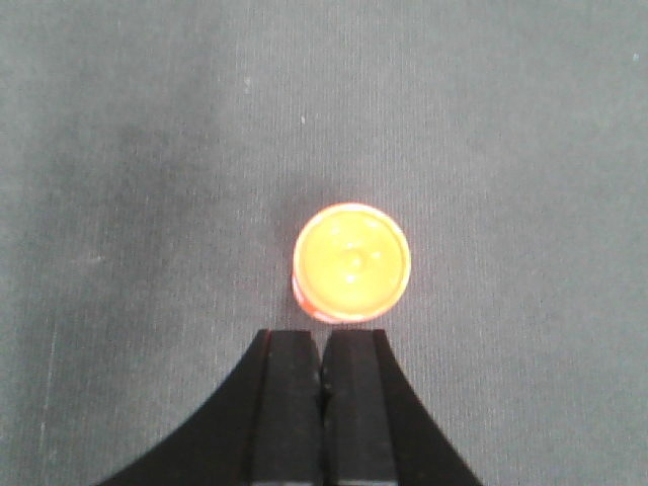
1. how far away is the spot at pixel x=271, y=147 from the camera in this shot
Measure in cm. Say it as you would aloud.
Twenty-eight centimetres
2. How far does the spot at pixel x=180, y=229 lie from the point of view of this shot in cm? Say it as you would aloud.
Twenty-seven centimetres
3. Is the spot at pixel x=490, y=467 at a shallower depth than the spot at pixel x=322, y=304?
No
4. how far away is the spot at pixel x=441, y=250 from the camera in this shot
Measure in cm. Say it as you would aloud.
Twenty-seven centimetres
5. How much distance separates the camera from the spot at pixel x=113, y=296 in cm? Say it as you would aloud.
Twenty-six centimetres
6. Roughly how far is the spot at pixel x=44, y=377 from the spot at pixel x=113, y=296 in the actual scene in cm? Say it as you would aloud.
Five centimetres
